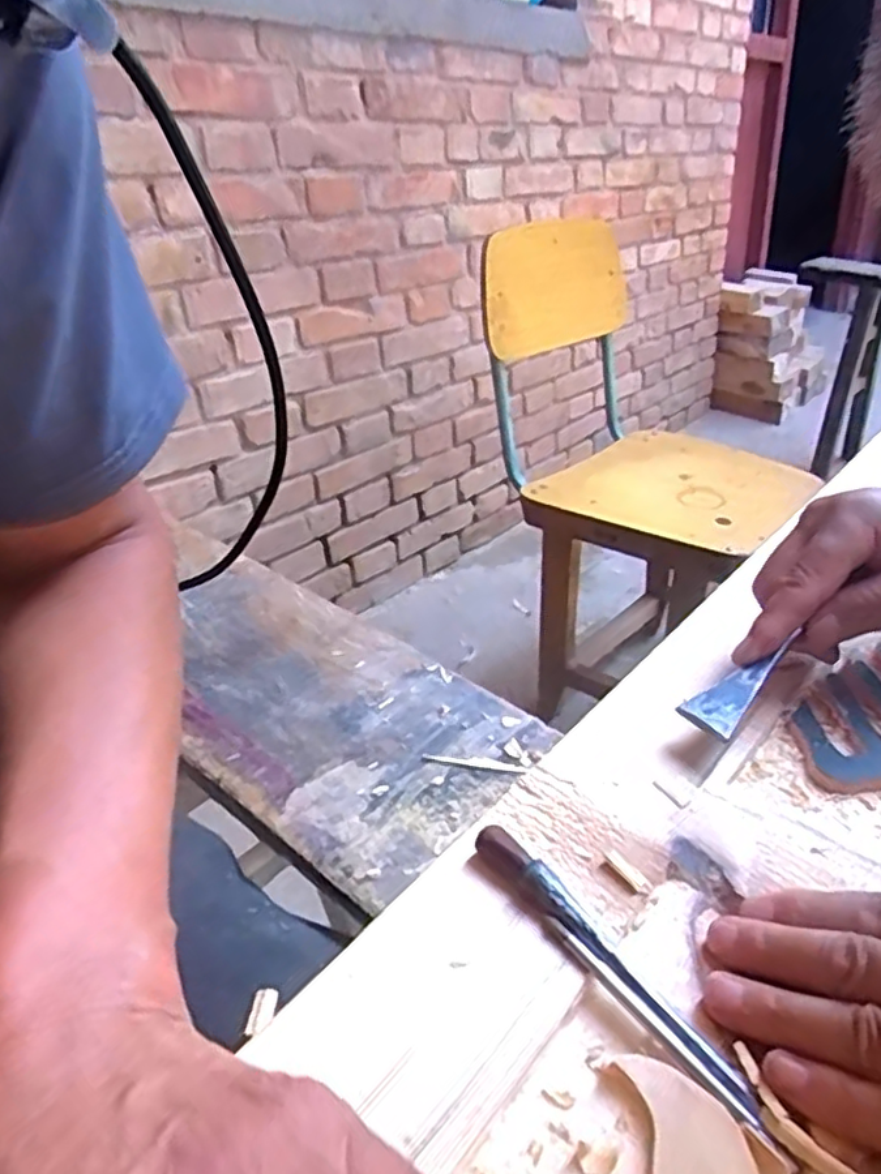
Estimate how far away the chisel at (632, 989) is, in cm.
28.4
